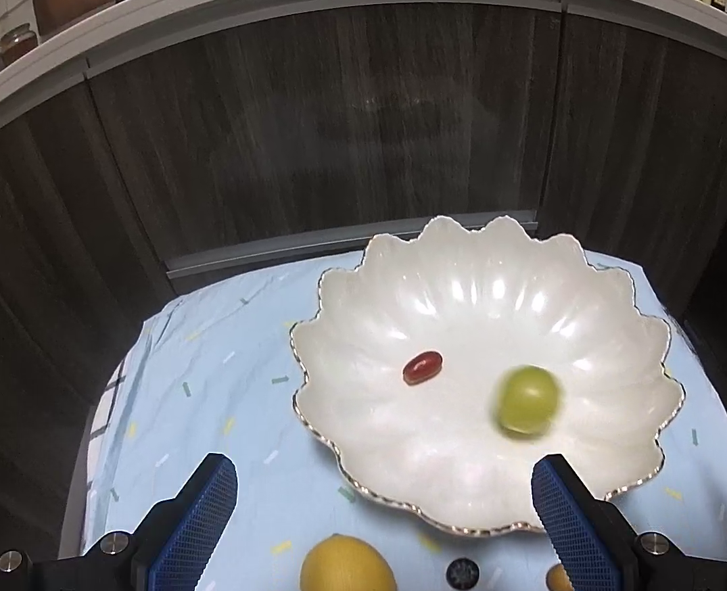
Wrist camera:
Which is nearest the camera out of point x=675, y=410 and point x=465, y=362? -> Point x=675, y=410.
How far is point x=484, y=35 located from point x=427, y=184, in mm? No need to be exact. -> Straight line: 221 millimetres.
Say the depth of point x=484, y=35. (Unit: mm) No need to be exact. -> Depth: 413 millimetres.
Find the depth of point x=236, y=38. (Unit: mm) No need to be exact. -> 397 millimetres from the camera.
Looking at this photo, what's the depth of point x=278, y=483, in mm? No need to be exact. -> Looks like 275 millimetres.
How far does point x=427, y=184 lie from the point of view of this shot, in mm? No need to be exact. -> I'd say 555 millimetres.
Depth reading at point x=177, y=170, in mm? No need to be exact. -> 498 millimetres from the camera.
